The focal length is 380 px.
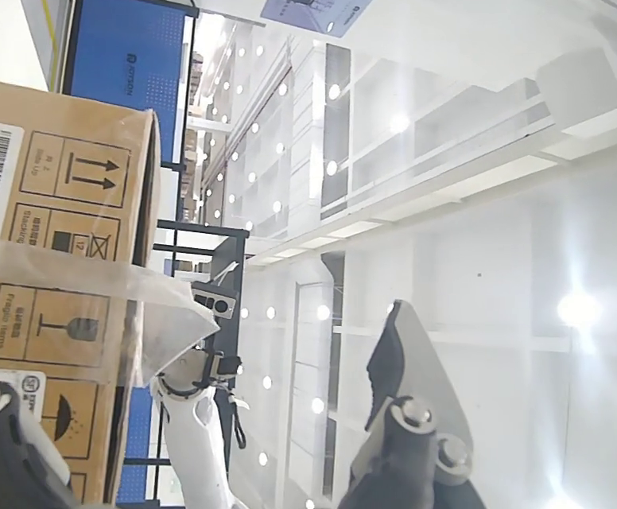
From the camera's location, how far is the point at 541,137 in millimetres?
4330

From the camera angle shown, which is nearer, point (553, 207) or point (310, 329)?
point (553, 207)

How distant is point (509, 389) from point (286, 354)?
111.49 inches

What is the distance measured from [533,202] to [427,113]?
1.504 meters

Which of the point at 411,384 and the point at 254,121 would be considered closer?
the point at 411,384

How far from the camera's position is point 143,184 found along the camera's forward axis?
0.186 meters

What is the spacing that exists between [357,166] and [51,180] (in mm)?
5507

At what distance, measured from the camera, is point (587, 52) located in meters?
4.119

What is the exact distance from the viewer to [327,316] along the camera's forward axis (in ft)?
18.903

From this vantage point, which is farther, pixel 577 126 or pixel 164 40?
pixel 577 126

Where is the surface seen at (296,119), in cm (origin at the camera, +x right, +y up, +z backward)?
(-18.1, 188.3, -561.2)

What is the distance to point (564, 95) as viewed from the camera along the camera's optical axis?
164.34 inches

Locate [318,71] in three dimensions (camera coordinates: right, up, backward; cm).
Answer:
(11.4, 234.8, -523.8)

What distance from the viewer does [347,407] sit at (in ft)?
17.395

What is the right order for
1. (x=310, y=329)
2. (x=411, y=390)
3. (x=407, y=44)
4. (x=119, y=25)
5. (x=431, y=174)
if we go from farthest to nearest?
(x=310, y=329) > (x=431, y=174) > (x=407, y=44) > (x=119, y=25) > (x=411, y=390)

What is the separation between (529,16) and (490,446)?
4157 mm

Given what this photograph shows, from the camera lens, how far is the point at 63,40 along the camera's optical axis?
2871 millimetres

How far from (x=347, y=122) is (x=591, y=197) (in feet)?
9.058

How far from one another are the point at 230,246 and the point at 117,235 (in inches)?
37.54

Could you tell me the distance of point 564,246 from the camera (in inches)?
174.38

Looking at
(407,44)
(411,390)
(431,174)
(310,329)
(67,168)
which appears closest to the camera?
(411,390)

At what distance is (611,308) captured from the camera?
13.586 feet

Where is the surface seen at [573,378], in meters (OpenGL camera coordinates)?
(2.552, -1.207, -4.191)
